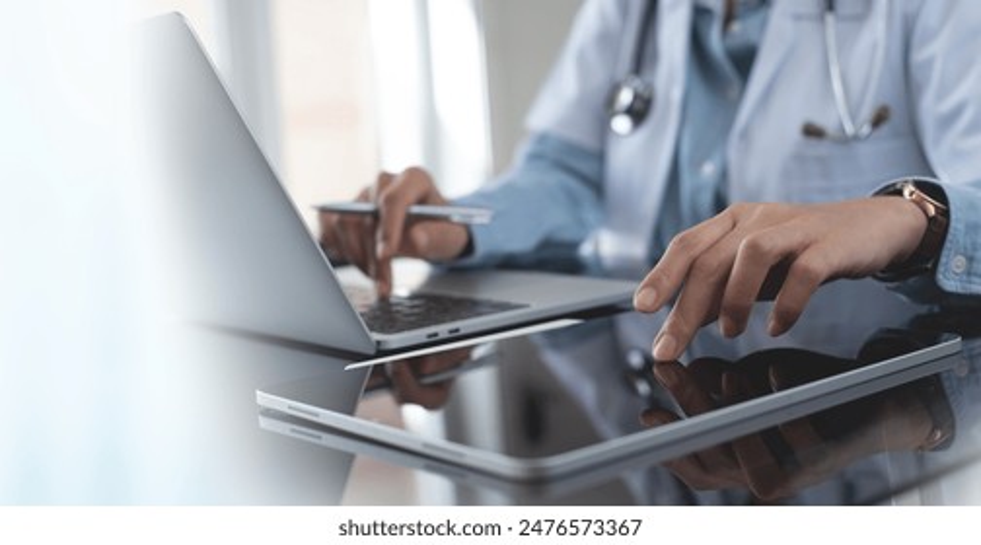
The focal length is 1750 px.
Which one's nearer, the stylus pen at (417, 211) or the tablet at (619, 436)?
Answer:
The tablet
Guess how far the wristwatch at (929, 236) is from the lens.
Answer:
39.3 inches
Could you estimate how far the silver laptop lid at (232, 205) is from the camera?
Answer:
37.0 inches
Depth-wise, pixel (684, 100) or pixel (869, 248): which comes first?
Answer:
Pixel (869, 248)
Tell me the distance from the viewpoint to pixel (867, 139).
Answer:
52.5 inches
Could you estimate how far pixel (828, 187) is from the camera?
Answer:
54.0 inches
